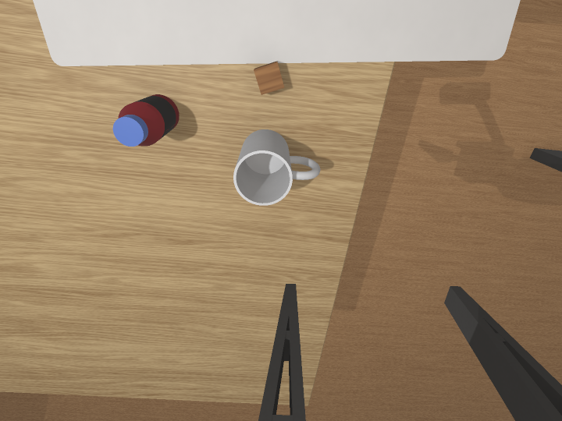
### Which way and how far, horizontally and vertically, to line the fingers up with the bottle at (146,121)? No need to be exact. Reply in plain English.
Aligning the claw with the bottle at (146,121) in the end effector's frame takes 18 cm to the left and 3 cm up.

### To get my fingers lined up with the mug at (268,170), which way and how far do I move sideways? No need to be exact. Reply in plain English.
The side offset from the fingertips to the mug at (268,170) works out to 6 cm to the left.

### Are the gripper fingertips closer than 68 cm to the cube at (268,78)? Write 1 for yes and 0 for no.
1

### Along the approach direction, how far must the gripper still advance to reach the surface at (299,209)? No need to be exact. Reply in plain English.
For the fingertips to be even with the surface at (299,209), the arm must advance 32 cm.

